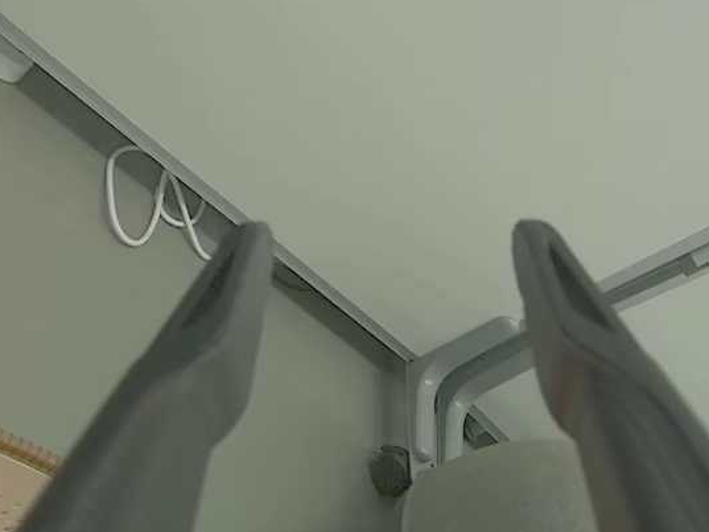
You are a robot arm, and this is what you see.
### Would you say the spot at (339, 197) or the spot at (58, 292) is farther from the camera?
spot at (339, 197)

### Camera-to-spot at (250, 34) range in inches? Just the number.
26

### What depth would a depth sensor at the camera report for the spot at (695, 334) in inches? Just the number.
36

### depth of the spot at (234, 91)
Use inches. Just the number.
28

### Please verify whether the lens is less than 20 in from the spot at (536, 198).
no

